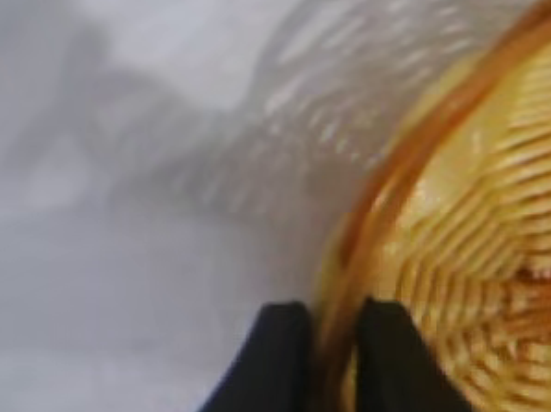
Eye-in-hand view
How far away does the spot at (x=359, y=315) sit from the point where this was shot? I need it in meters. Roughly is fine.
0.12 meters.
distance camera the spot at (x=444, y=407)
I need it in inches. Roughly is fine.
4 inches.
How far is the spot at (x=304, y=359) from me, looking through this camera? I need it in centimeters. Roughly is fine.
10 centimeters.
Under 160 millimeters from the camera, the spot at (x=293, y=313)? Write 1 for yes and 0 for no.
1
